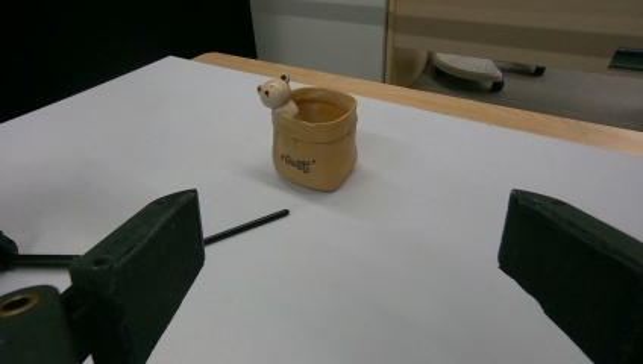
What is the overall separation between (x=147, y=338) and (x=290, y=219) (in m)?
0.23

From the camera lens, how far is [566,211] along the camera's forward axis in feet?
0.26

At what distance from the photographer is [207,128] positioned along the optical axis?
431mm

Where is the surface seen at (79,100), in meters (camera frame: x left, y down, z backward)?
(0.383, -0.129, -0.520)

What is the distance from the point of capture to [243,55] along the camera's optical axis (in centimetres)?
163.6

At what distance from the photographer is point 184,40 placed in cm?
133.5

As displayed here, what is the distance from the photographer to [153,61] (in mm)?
1248

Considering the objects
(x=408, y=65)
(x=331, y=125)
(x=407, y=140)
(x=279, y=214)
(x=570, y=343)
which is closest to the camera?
(x=570, y=343)

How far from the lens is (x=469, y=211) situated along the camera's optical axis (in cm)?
29.0

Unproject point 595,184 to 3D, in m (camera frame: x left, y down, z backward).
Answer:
(-0.258, 0.002, -0.307)

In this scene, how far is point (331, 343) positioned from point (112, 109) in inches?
18.57

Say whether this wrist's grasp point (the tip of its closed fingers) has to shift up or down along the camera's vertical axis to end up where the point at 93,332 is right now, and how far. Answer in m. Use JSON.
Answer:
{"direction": "down", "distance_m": 0.020}

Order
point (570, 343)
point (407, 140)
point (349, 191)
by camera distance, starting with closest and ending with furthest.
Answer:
point (570, 343) → point (349, 191) → point (407, 140)

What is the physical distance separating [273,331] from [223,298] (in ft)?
0.16

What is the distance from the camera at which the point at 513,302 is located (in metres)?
0.22

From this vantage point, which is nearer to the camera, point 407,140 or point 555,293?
point 555,293

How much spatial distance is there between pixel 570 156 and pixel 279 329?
335 millimetres

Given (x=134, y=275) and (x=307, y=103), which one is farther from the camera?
(x=307, y=103)

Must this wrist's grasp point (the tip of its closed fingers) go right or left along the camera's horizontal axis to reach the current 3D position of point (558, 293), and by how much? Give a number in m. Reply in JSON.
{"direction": "right", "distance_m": 0.047}

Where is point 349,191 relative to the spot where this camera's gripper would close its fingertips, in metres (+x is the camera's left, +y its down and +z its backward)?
(-0.019, 0.003, -0.207)

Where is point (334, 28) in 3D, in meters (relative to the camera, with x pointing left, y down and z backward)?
(-0.063, -0.708, -1.510)

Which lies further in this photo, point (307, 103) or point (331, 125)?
point (307, 103)

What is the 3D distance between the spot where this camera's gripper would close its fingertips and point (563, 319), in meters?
0.07

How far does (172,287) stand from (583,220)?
0.09 m

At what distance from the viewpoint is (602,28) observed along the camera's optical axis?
1.10 meters

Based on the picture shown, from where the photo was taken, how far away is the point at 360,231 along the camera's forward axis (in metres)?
0.28

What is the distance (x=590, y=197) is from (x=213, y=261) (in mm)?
334
